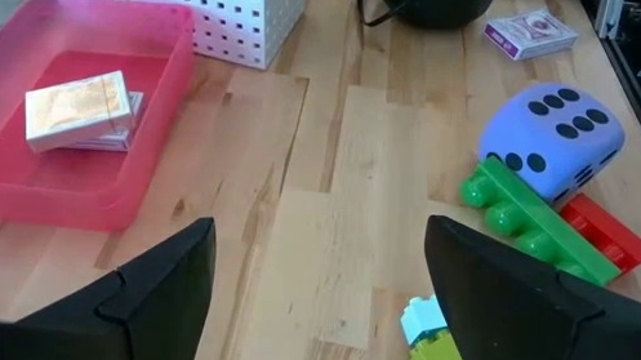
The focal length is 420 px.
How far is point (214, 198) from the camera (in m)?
0.37
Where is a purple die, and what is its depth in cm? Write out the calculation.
Position in the image: (553, 134)
Opposite edges: (509, 100), (589, 179)
Size in pixels = sqrt((589 - 509)^2 + (179 - 100)^2) = 112 px
Actual size ≈ 9.2 cm
Depth = focal length * actual size / size in pixels = 420 * 9.2 / 112 = 34.5 cm
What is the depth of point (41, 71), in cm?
47.3
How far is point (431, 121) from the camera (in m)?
0.44
